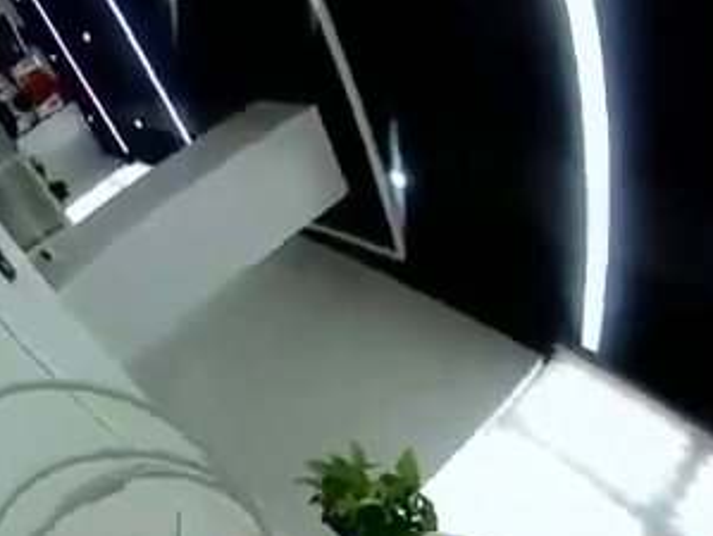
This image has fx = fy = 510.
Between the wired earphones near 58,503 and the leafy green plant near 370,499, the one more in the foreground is the wired earphones.
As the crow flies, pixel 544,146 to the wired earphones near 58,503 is 2.59 metres.
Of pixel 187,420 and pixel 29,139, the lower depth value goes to pixel 187,420.
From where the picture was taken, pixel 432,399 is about 2.66 metres away.
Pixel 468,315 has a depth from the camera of 3.06 metres.
